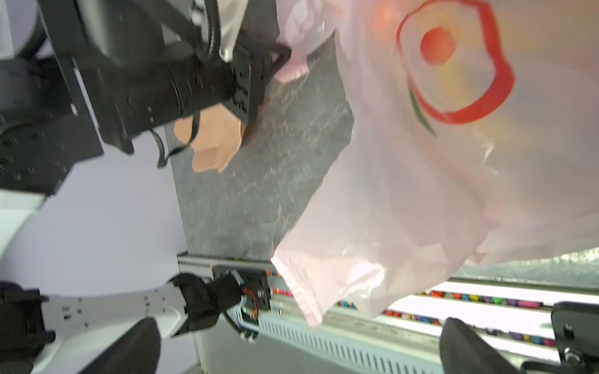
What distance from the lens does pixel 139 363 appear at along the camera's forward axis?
8.2 cm

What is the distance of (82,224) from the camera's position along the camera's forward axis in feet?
2.345

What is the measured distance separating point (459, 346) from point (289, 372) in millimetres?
541

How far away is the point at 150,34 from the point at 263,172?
306 millimetres

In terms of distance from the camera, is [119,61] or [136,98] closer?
[119,61]

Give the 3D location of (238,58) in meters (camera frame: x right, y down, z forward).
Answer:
(-0.056, -0.113, 0.269)

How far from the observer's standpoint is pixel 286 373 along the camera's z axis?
55.3 cm

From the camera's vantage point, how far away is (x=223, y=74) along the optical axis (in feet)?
0.902

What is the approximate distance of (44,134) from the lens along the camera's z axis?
0.201m

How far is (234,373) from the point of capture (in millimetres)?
704

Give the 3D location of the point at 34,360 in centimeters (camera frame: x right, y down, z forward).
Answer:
(-29.2, 17.8, 33.6)

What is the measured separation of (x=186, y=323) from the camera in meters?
0.488

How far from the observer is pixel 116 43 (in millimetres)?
196

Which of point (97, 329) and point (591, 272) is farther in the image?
point (97, 329)

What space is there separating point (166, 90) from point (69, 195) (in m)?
0.631

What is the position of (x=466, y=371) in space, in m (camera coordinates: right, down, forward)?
(0.043, 0.044, 0.079)

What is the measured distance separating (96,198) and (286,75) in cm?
61.5

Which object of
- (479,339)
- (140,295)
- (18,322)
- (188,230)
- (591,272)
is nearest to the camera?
(479,339)

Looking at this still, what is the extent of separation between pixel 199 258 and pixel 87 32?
2.020 ft

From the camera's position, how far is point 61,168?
0.221 metres

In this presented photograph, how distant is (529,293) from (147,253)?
81.2cm

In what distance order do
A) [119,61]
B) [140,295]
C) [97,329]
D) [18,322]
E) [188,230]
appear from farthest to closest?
1. [188,230]
2. [140,295]
3. [97,329]
4. [18,322]
5. [119,61]

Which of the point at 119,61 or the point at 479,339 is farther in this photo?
the point at 119,61
